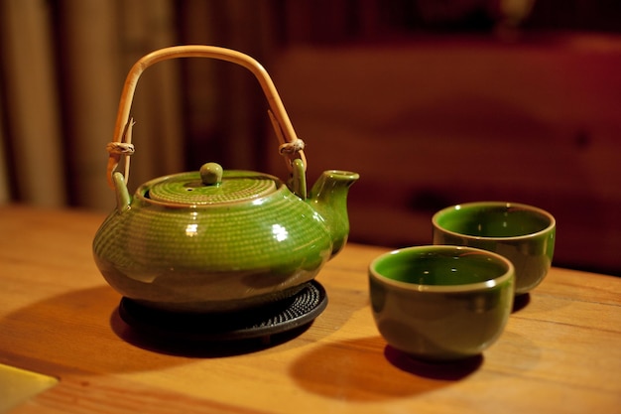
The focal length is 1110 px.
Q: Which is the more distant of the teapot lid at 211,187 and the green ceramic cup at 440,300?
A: Farther: the teapot lid
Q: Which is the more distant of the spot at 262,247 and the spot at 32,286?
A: Farther: the spot at 32,286
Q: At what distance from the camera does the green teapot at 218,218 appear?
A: Close to 66.1 centimeters.
